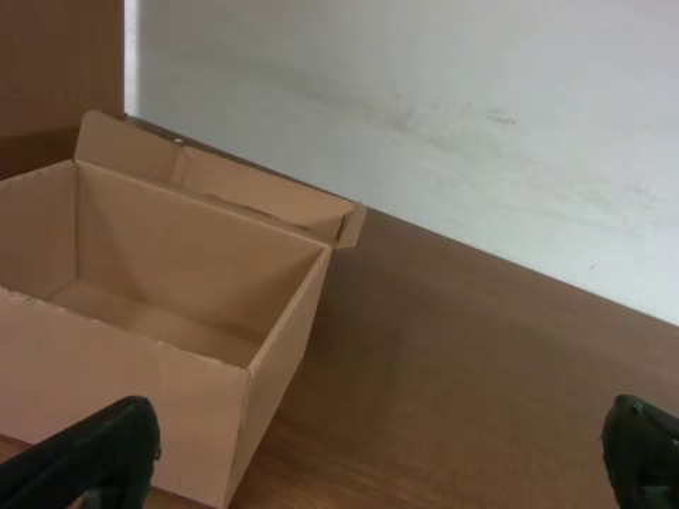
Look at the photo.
Prompt: Check whether the distance from the camera to pixel column 292, row 163 is below 10 inches. (Y/N)
Response: N

Prompt: Where in the image do you see a plain whitish wall, and how far from the camera (in inches)?
Response: column 570, row 156, 21 inches

